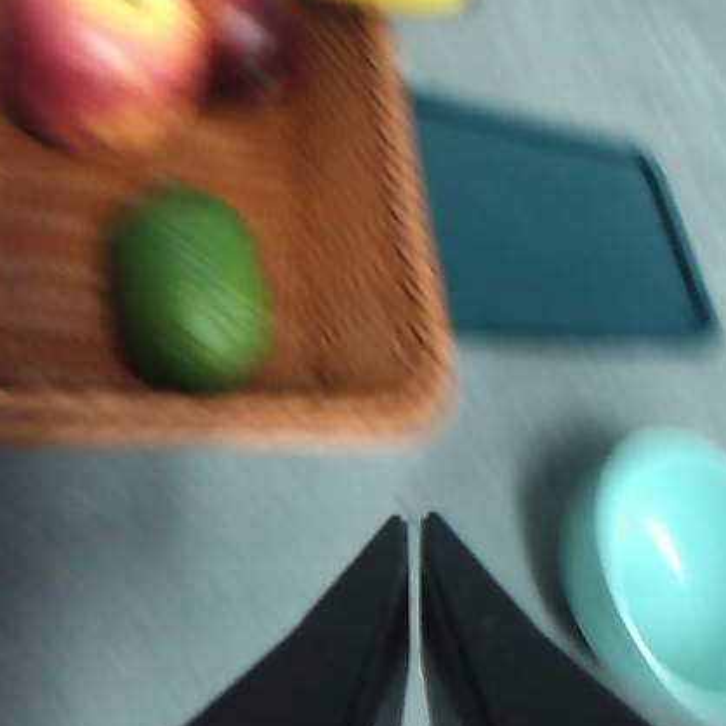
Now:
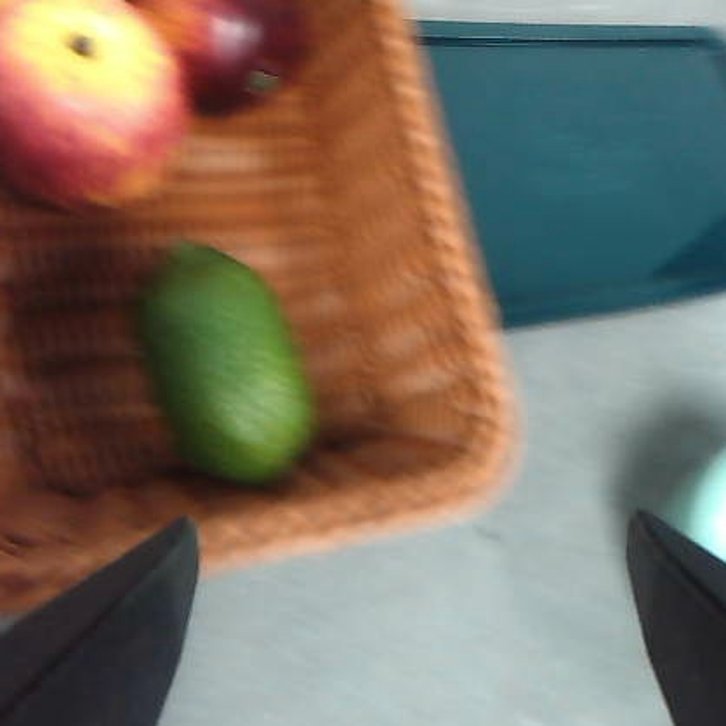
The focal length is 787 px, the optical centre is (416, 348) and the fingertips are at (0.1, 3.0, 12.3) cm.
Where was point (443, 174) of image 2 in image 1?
[410, 176]
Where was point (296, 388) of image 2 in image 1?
[259, 309]
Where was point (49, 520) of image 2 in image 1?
out of view
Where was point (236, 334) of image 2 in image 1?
[217, 250]
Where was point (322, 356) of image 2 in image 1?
[282, 322]
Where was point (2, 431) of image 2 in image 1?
out of view
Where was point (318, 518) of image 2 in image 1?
[263, 417]
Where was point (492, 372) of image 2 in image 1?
[435, 333]
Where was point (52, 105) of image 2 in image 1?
[86, 26]
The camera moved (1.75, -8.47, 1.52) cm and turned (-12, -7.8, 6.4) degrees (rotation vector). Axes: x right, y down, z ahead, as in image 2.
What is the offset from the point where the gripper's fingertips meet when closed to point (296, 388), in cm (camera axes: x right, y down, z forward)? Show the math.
In image 1: (259, 309)
Lens distortion: small
Without the rotation = (259, 309) rotated by (12, 7.8, -6.4) degrees = (352, 154)
Parallax in y = 154 - 388 = -234 px
Pixels from centre = 154 - 348 = -194 px
Depth = (focal length · move down - pixels from centre · move ahead) / parallax = (787 · (-8.47) - (-194) · 1.52) / (-234) = (-6665.89 - (-294.88)) / (-234) = -6371.01 / (-234) = 27.2 cm
Right of the camera = (x - centre x) · depth / focal length = (296 - 416) · 27.2 / 787 = -4.1 cm
Down from the camera = (y - centre y) · depth / focal length = (388 - 348) · 27.2 / 787 = 1.4 cm
Offset = (right, down, depth) - fingertips = (-4.1, 1.4, 27.2) - (0.1, 3.0, 12.3) = (-4.2, -1.6, 14.9) cm
Is that point where the fingertips would close? no
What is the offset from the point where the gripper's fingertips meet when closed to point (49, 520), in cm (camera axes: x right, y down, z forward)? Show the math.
In image 1: out of view, so can't triangulate
Depth by eye ≈ 24.9 cm
Right of the camera = (x - centre x) · depth / focal length = (49 - 416) · 24.9 / 787 = -11.6 cm
Down from the camera = (y - centre y) · depth / focal length = (520 - 348) · 24.9 / 787 = 5.4 cm
Offset = (right, down, depth) - fingertips = (-11.6, 5.4, 24.9) - (0.1, 3.0, 12.3) = (-11.7, 2.4, 12.6) cm
Is that point where the fingertips would close? no
